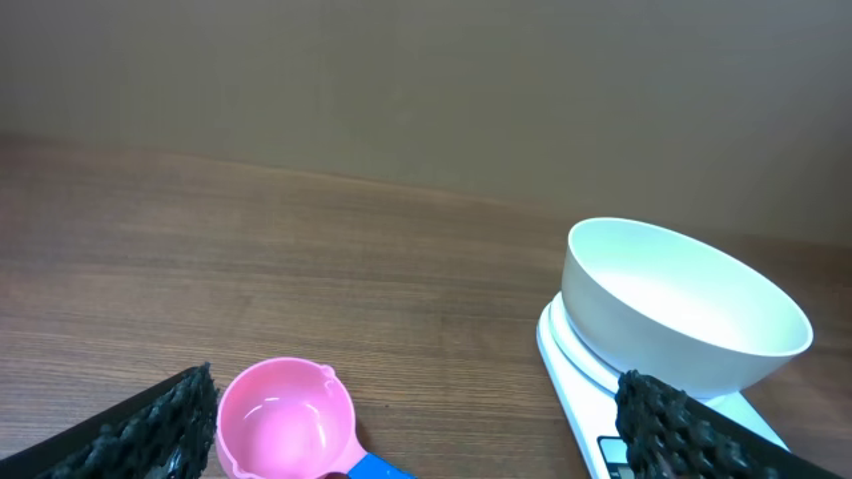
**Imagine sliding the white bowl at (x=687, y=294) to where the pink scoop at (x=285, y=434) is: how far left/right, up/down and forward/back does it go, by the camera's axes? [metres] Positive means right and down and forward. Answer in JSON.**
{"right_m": -0.312, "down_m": 0.068, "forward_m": -0.120}

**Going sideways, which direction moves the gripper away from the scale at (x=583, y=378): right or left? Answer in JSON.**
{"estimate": "left"}

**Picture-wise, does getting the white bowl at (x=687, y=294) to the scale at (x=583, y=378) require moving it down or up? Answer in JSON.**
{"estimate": "down"}

